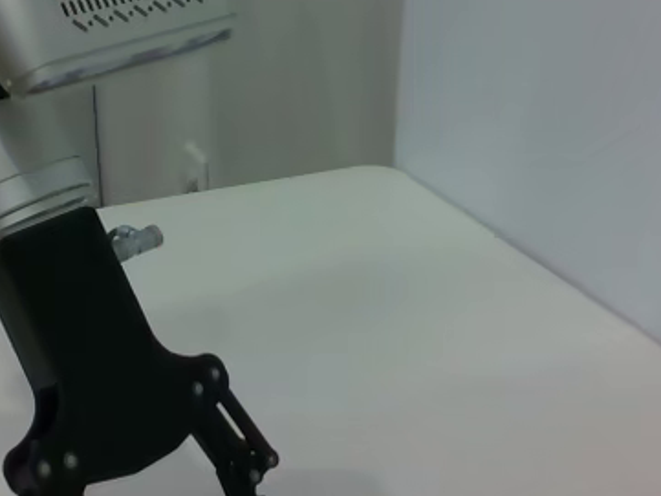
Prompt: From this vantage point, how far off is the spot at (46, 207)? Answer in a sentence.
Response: In camera coordinates, the spot at (46, 207) has a depth of 0.36 meters.

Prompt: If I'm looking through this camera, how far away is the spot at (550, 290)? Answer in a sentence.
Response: By my estimate, the spot at (550, 290) is 0.69 meters from the camera.

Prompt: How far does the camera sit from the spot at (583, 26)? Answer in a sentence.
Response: From the lens, the spot at (583, 26) is about 0.65 meters away.

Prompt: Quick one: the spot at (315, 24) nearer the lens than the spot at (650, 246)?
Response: no

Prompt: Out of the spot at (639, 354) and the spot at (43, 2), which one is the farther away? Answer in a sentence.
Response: Of the pair the spot at (639, 354) and the spot at (43, 2), the one farther out is the spot at (639, 354).

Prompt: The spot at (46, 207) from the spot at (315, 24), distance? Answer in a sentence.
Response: A straight line from the spot at (46, 207) to the spot at (315, 24) would be 0.93 meters long.

